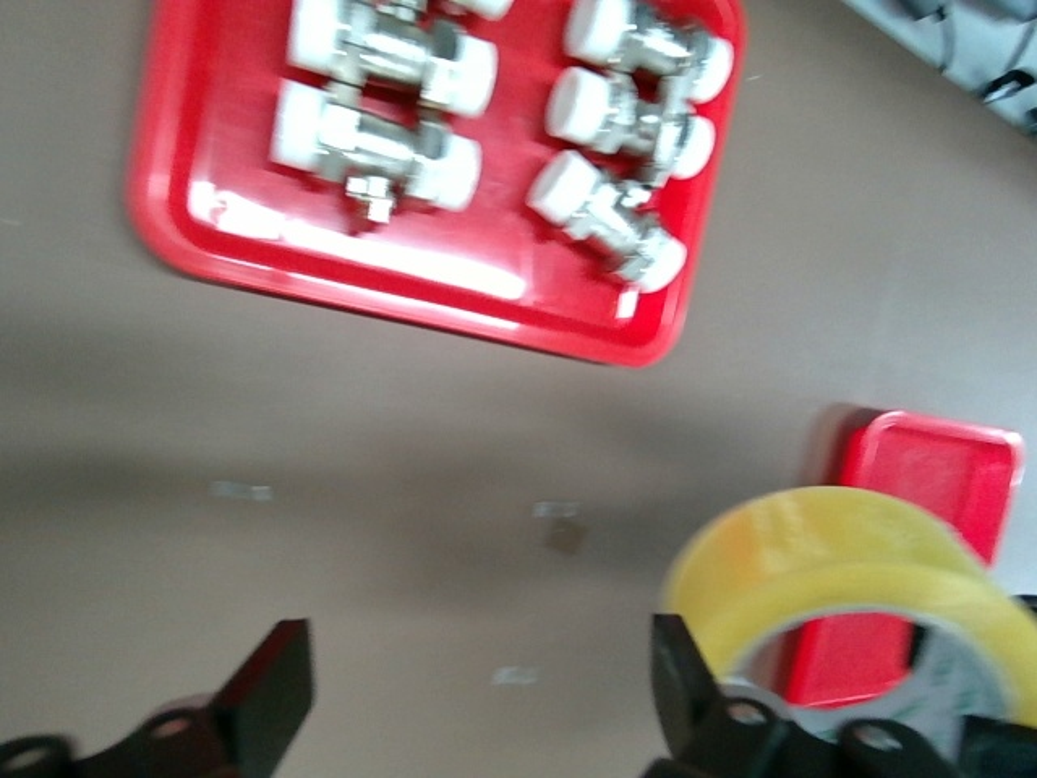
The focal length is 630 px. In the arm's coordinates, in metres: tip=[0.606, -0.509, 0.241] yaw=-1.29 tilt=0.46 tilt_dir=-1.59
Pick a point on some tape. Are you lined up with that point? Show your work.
Tape: at (794, 558)
Spot straight below the gripper: (331, 421)
Error right in the image ≈ 0.122 m
Error up in the image ≈ -0.010 m
Image right, in the arm's axes = (cos(yaw), sin(yaw)) = (cos(-1.29), sin(-1.29)) = (0.277, -0.961)
Image up, in the arm's axes = (-sin(yaw), cos(yaw)) = (0.961, 0.277)
Move = error right · image right + error up · image up = 0.122 · (0.277, -0.961) + (-0.010) · (0.961, 0.277) = (0.024, -0.120) m
Target = tip + move = (0.606, -0.509) + (0.024, -0.120) = (0.630, -0.629) m
Distance to move = √(0.024² + (-0.120)²) = 0.122 m
Lined up (within 0.02 m)? 0.122 ≥ 0.02, so no
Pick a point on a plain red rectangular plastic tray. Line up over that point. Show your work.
Plain red rectangular plastic tray: at (483, 271)
Spot straight below the gripper: (331, 421)
Error right in the image ≈ 0.102 m
Error up in the image ≈ 0.087 m
Image right, in the arm's axes = (cos(yaw), sin(yaw)) = (cos(-1.29), sin(-1.29)) = (0.277, -0.961)
Image up, in the arm's axes = (-sin(yaw), cos(yaw)) = (0.961, 0.277)
Move = error right · image right + error up · image up = 0.102 · (0.277, -0.961) + 0.087 · (0.961, 0.277) = (0.112, -0.074) m
Target = tip + move = (0.606, -0.509) + (0.112, -0.074) = (0.718, -0.583) m
Distance to move = √(0.112² + (-0.074)²) = 0.134 m
Lined up to begin with (within 0.02 m)? 0.134 ≥ 0.02, so no
